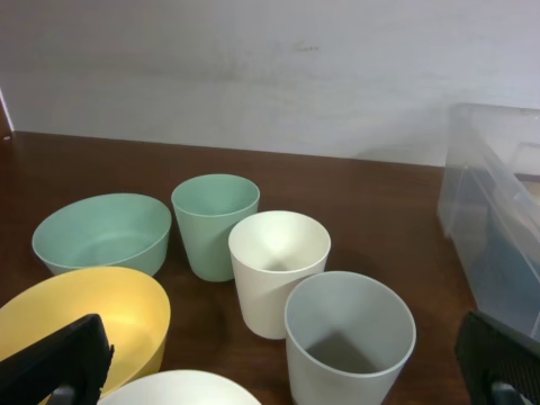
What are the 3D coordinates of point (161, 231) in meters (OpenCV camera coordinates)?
(-0.112, 0.030, 0.384)

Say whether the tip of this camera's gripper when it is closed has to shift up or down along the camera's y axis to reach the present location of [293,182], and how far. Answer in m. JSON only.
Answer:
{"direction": "up", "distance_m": 0.063}

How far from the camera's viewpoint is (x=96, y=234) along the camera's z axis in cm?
39.8

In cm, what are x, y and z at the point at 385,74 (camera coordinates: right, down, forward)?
(17.5, -19.3, 54.3)

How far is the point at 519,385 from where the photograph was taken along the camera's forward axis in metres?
0.070

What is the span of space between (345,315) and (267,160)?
37.7 cm

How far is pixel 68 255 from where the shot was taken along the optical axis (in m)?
0.369

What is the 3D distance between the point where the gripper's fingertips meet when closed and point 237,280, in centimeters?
18.3

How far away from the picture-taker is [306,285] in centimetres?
23.5

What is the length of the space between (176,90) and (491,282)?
52.4 centimetres

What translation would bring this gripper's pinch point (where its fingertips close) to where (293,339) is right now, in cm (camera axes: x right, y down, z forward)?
(0.9, 4.0, 10.3)

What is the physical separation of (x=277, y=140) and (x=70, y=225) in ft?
1.145

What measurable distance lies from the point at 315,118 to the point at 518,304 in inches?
16.49

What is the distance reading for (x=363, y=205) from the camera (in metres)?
0.485

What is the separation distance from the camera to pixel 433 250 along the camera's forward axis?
40.2 cm

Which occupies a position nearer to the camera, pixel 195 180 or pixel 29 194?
pixel 195 180

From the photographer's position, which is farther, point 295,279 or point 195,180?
point 195,180

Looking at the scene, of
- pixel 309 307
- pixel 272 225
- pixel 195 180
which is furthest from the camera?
pixel 195 180

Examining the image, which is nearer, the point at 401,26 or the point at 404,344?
the point at 404,344

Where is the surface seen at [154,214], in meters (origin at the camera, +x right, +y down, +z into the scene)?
(-0.121, 0.012, 0.392)

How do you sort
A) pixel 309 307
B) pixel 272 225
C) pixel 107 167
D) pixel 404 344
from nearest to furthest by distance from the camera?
1. pixel 404 344
2. pixel 309 307
3. pixel 272 225
4. pixel 107 167

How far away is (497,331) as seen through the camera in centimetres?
7.7

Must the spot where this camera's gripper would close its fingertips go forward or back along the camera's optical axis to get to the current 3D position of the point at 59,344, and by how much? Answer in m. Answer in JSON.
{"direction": "back", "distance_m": 0.017}

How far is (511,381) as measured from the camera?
0.072 meters

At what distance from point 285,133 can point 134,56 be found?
0.268 m

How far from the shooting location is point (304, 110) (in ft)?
1.933

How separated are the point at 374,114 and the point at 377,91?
0.035 meters
